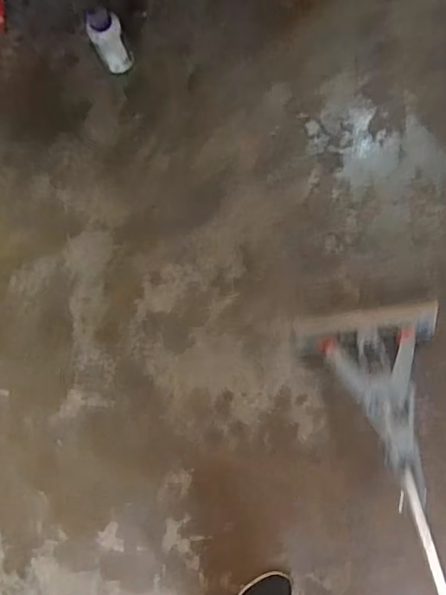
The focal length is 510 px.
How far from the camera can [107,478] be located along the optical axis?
1.04 m

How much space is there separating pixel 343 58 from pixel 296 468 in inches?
34.45

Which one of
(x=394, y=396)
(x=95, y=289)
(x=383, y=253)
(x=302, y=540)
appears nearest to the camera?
(x=394, y=396)

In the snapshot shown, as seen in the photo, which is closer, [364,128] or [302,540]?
[302,540]

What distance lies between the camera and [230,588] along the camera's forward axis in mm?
934

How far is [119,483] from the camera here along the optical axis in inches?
40.79

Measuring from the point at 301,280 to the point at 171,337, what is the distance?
297 millimetres

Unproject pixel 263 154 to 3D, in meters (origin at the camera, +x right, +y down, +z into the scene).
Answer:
(0.095, -0.295, 1.176)

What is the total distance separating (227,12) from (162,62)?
18.0cm

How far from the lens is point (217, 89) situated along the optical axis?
1217 millimetres

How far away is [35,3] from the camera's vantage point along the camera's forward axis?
131.2cm

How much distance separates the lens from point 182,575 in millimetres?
960

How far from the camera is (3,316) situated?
1181mm

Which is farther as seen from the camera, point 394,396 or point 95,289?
point 95,289

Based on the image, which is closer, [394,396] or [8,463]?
[394,396]

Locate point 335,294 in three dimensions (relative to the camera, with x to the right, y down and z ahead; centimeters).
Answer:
(23.6, -0.3, 105.5)

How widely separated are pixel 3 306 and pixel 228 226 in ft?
1.68

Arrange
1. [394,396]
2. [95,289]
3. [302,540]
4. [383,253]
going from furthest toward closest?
[95,289] > [383,253] > [302,540] > [394,396]

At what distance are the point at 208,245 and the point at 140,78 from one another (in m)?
0.39

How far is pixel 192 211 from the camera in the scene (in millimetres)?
1172

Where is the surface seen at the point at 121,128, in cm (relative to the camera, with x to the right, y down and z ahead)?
(-20.5, -34.4, 122.5)

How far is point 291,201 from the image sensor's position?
1.14 meters

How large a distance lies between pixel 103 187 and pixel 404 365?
744mm
